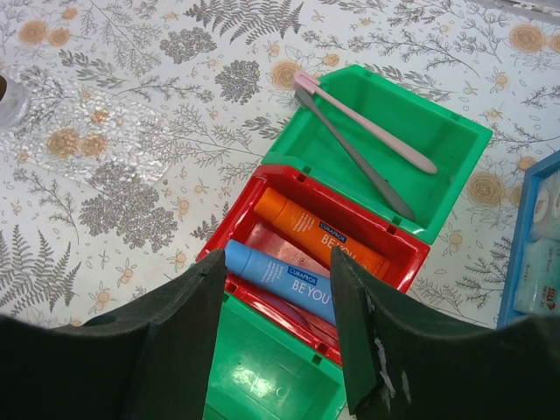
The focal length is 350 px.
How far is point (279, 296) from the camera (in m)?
0.321
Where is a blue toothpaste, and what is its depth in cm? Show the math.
Pixel: (302, 288)
Edge pixels: (275, 294), (290, 264)
Apparent span = √((290 - 275)² + (294 - 264)²) = 34 px
Physical span ≈ 3.0 cm
Depth = focal length · physical span / apparent span = 350 · 3.0 / 34 = 30.9 cm
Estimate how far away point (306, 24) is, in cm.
43.6
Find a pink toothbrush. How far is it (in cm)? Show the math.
Pixel: (308, 82)
Edge pixels: (295, 74), (437, 171)
Apparent span = √((437 - 295)² + (171 - 74)²) = 172 px
Physical span ≈ 18.3 cm
Depth = focal length · physical span / apparent span = 350 · 18.3 / 172 = 37.2 cm
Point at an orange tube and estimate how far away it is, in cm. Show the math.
Pixel: (316, 235)
Edge pixels: (312, 252), (329, 224)
Apparent span = √((329 - 312)² + (252 - 224)²) = 33 px
Physical span ≈ 3.2 cm
Depth = focal length · physical span / apparent span = 350 · 3.2 / 33 = 33.9 cm
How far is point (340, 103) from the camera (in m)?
0.353
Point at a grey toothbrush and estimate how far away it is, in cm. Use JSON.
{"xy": [389, 194], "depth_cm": 35.4}
